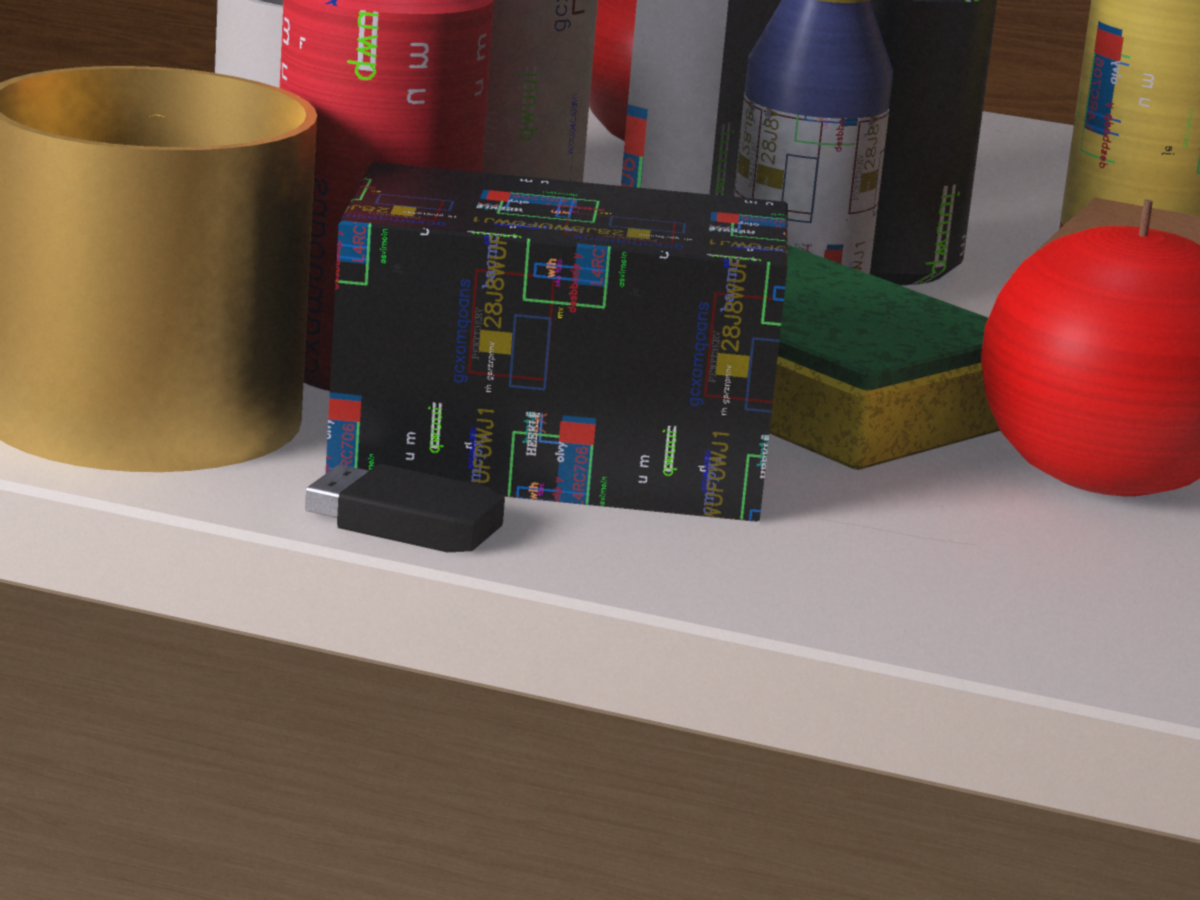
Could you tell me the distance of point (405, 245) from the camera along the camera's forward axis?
2.621 ft

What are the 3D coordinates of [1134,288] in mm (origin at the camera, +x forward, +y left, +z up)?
(825, -148, 45)

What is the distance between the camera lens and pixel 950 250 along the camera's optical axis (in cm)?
104.2

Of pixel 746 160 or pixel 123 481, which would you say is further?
pixel 746 160

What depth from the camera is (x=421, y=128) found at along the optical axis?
85.9 cm

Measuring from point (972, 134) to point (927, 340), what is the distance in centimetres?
16.8

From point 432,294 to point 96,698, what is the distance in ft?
6.619

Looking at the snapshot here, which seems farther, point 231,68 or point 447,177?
point 231,68

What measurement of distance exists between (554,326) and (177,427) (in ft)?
0.352

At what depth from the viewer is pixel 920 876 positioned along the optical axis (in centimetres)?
256.5

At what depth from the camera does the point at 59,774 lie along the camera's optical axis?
2.611 meters

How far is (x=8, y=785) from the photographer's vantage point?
8.477 feet

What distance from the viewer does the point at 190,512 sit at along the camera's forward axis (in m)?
0.794

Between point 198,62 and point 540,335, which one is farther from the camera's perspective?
point 198,62

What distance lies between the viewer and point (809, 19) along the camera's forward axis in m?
0.960

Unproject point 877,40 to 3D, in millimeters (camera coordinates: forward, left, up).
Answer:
(968, -90, 133)

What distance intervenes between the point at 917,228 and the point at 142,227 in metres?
0.331

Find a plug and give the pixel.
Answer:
(408, 506)
